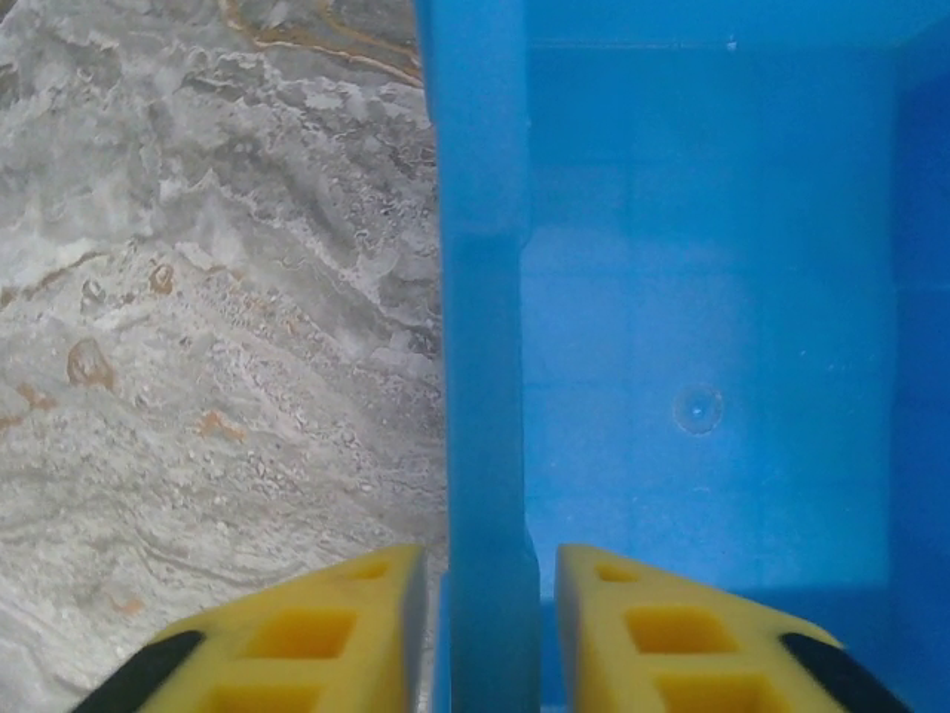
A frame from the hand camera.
* **three-part fingertip move to the long bright blue plastic bin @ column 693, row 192:** 6.2 cm right, 4.1 cm up, 11.2 cm forward
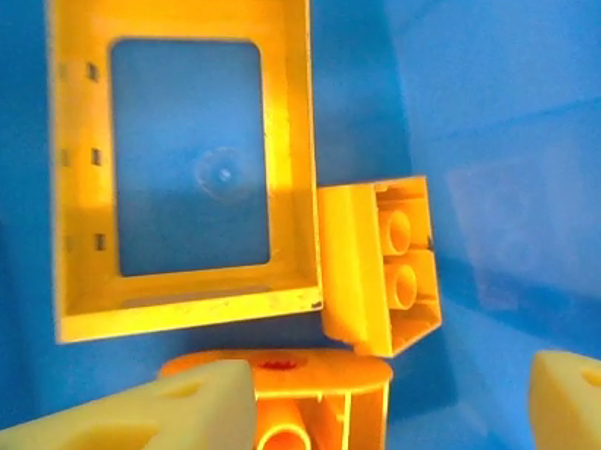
* **three-part fingertip move to the blue bin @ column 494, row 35:** 2.5 cm right, 4.2 cm up, 6.6 cm forward
